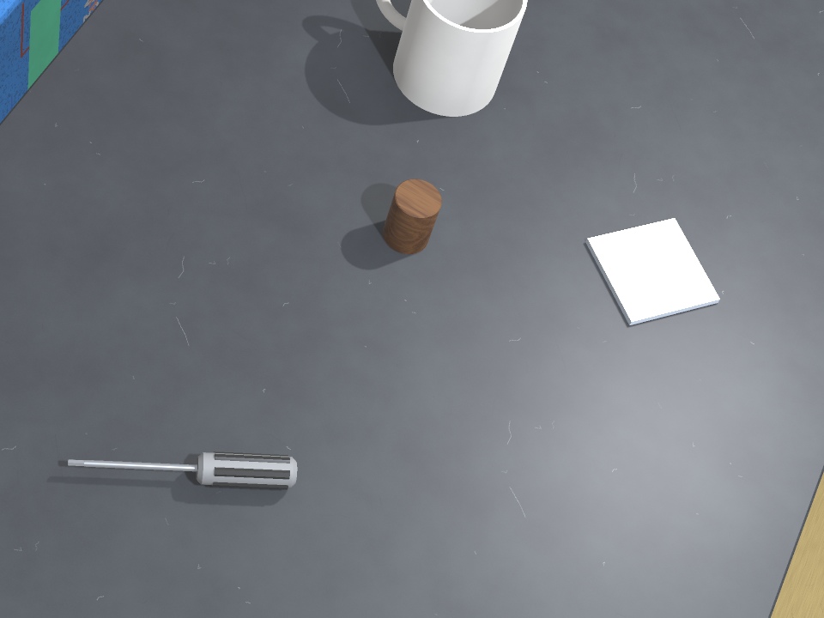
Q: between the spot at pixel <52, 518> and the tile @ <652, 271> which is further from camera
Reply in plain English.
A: the tile @ <652, 271>
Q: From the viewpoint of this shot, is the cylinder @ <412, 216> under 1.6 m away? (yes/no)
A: Yes
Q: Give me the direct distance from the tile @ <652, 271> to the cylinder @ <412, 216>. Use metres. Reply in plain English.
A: About 0.19 m, straight-line.
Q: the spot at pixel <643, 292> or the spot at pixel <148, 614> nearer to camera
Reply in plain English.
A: Should be the spot at pixel <148, 614>.
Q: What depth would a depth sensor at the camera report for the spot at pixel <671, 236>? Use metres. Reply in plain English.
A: I'd estimate 1.32 m.
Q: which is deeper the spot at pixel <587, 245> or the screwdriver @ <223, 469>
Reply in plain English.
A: My answer is the spot at pixel <587, 245>.
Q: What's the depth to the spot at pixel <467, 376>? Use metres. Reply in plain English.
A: 1.22 m.
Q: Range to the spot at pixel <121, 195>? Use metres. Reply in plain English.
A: Approximately 1.25 m.
